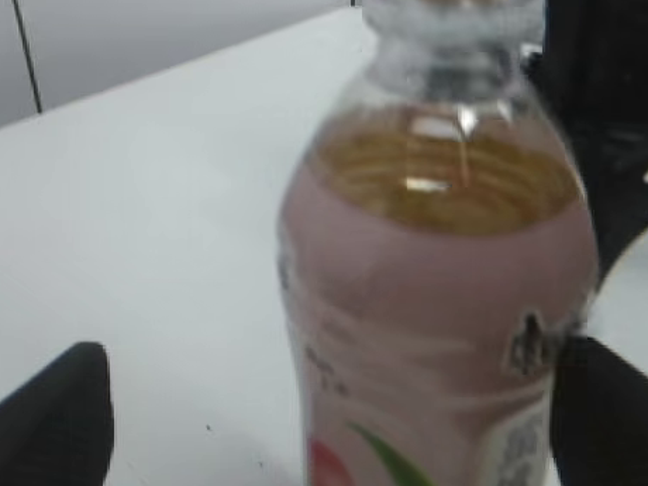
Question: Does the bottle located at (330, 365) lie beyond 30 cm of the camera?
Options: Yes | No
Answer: No

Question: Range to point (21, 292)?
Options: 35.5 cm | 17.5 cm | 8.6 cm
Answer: 35.5 cm

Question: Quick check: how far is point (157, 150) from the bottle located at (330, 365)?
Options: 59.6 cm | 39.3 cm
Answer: 39.3 cm

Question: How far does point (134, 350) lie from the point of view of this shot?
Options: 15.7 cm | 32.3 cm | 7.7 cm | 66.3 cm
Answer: 32.3 cm

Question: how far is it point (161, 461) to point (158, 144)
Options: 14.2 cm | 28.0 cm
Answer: 28.0 cm

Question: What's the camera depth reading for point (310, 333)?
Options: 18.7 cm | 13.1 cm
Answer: 13.1 cm

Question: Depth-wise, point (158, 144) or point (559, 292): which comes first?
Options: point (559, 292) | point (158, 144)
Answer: point (559, 292)

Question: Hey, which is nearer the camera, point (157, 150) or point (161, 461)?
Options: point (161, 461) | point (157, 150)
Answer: point (161, 461)

